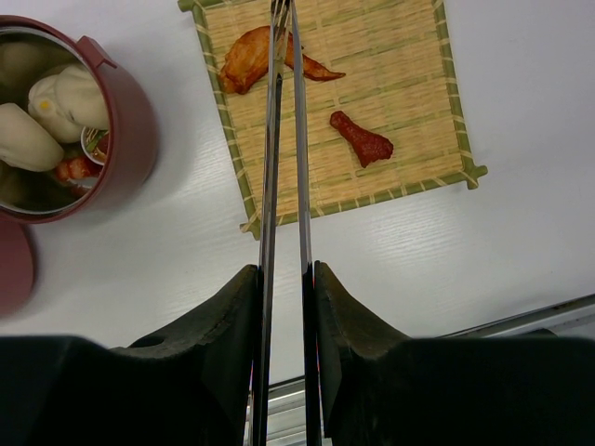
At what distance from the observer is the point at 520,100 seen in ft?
1.08

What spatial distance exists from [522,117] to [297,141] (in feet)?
0.68

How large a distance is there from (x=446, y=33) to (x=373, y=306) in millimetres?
259

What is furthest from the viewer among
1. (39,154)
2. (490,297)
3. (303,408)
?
(303,408)

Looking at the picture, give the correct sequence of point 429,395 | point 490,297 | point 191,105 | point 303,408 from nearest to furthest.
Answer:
1. point 429,395
2. point 191,105
3. point 490,297
4. point 303,408

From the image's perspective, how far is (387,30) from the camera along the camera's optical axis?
1.046 feet

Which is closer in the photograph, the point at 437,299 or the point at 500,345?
the point at 500,345

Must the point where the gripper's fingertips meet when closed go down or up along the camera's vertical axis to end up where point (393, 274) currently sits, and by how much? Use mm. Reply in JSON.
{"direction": "down", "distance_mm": 29}

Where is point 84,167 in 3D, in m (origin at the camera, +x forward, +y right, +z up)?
(0.336, -0.199, 0.054)

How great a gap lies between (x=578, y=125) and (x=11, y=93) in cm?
50.6

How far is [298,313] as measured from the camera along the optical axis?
1.234 ft

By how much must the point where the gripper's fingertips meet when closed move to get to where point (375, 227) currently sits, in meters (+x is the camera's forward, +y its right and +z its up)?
(0.207, 0.078, 0.018)

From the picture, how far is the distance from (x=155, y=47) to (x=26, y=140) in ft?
0.45

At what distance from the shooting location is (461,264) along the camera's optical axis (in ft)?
1.18

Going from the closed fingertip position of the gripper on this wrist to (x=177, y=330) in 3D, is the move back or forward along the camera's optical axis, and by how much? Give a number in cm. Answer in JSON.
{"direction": "back", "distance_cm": 6.7}

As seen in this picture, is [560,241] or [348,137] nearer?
[348,137]

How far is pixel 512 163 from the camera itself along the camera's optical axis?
34.0cm

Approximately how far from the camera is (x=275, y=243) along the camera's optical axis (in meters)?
0.36

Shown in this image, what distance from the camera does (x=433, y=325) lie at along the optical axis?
37.3 cm

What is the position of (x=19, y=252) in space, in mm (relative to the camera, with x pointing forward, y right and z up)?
(366, -283, -27)

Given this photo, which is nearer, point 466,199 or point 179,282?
point 466,199

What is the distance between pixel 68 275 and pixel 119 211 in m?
0.09

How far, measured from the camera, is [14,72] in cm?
30.3

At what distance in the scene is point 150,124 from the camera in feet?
1.05

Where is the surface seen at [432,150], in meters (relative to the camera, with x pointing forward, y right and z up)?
(0.332, 0.121, 0.069)

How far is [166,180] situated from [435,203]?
10.22 inches

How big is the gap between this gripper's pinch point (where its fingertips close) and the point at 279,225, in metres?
0.19
